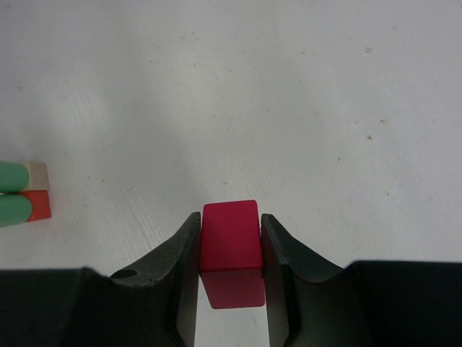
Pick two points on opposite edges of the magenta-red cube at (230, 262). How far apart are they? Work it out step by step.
Real span ~ 5.3 cm
Opposite edges: (227, 202), (233, 307)
Span in the image = sqrt((233 - 227)**2 + (307 - 202)**2) = 105 px
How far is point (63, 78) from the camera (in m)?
0.310
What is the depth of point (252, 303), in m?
0.140
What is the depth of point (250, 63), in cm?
33.2
